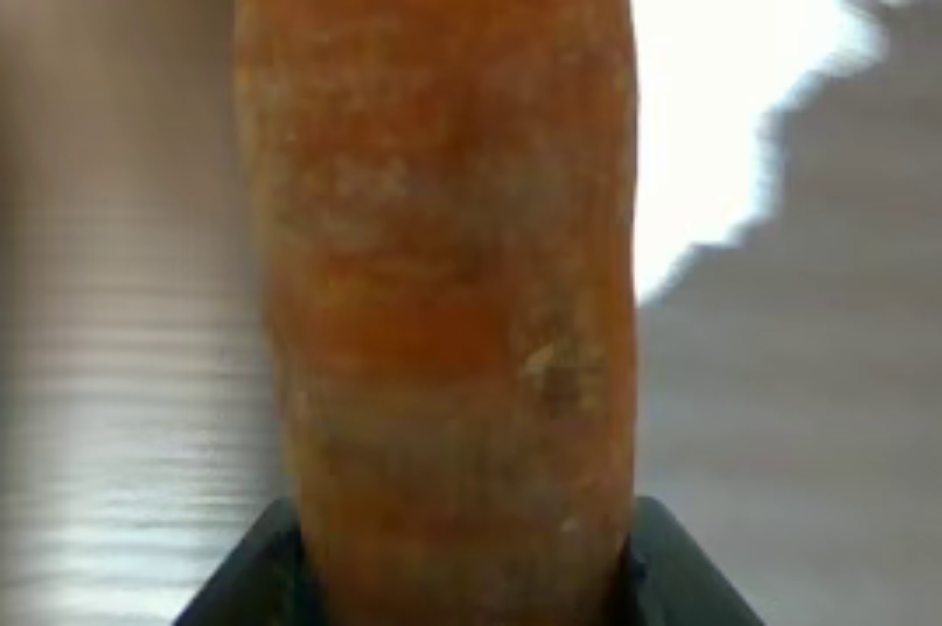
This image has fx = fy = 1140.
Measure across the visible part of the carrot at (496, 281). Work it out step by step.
Physical span ≈ 2.4 cm
Edges: (264, 281), (632, 281)
Span in the image = 632 − 264 = 368 px
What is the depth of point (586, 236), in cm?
7.0
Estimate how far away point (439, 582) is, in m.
0.073
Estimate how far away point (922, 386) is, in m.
0.225
